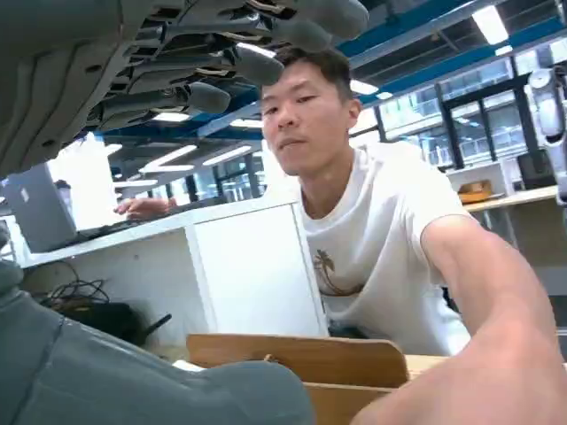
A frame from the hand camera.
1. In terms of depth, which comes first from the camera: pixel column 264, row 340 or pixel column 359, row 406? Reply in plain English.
Of pixel column 264, row 340 and pixel column 359, row 406, nearest the camera position is pixel column 359, row 406.
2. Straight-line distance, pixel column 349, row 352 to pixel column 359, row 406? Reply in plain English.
Between pixel column 349, row 352 and pixel column 359, row 406, the distance is 0.032 m.
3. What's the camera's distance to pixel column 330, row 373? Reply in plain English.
The z-distance from the camera to pixel column 330, row 373 is 0.239 m.
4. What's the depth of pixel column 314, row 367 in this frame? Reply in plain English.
The distance between the lens and pixel column 314, row 367 is 0.245 m.
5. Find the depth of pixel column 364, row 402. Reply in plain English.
In this image, the depth of pixel column 364, row 402 is roughly 0.206 m.
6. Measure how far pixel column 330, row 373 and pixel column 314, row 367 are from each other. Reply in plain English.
The estimated distance from pixel column 314, row 367 to pixel column 330, row 373 is 0.011 m.
